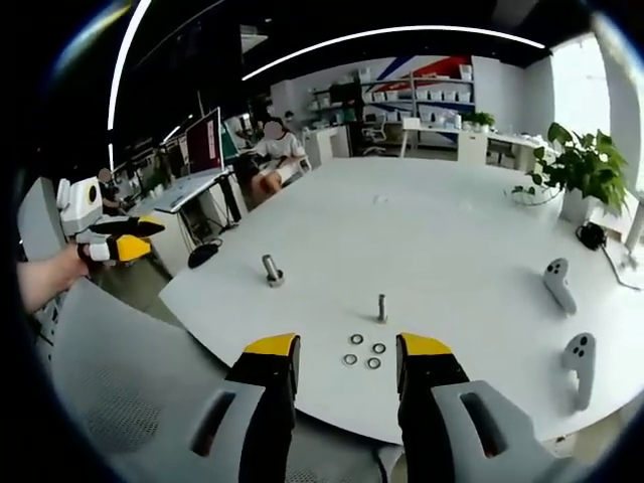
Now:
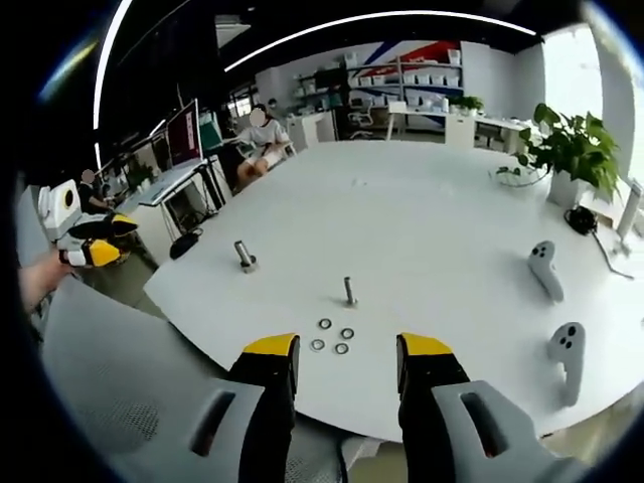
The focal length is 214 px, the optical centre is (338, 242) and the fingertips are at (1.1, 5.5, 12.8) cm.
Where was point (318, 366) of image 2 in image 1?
[350, 380]
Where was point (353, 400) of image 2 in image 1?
[385, 412]
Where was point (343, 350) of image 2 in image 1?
[375, 365]
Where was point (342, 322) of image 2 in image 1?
[374, 337]
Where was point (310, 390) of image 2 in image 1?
[342, 403]
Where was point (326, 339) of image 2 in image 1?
[358, 354]
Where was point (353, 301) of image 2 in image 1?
[384, 317]
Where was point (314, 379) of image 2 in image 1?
[346, 392]
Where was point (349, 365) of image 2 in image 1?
[381, 379]
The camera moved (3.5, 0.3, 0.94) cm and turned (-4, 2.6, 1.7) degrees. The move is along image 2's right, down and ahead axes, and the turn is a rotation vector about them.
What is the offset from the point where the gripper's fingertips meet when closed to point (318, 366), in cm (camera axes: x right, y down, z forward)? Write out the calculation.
In image 1: (350, 380)
Lens distortion: too large to triangulate
Depth by eye ≈ 24.1 cm
Right of the camera ≈ -2.6 cm
Down from the camera ≈ 16.0 cm
Offset = (right, down, depth) - fingertips = (-2.6, 16.0, 24.1) - (1.1, 5.5, 12.8) = (-3.7, 10.5, 11.3) cm
Between the fingers? no
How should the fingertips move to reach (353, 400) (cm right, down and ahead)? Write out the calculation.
In image 1: (385, 412)
Lens distortion: too large to triangulate
Depth by eye ≈ 20.0 cm
Right of the camera ≈ 1.8 cm
Down from the camera ≈ 18.6 cm
Offset = (right, down, depth) - fingertips = (1.8, 18.6, 20.0) - (1.1, 5.5, 12.8) = (0.7, 13.1, 7.2) cm
Between the fingers? no
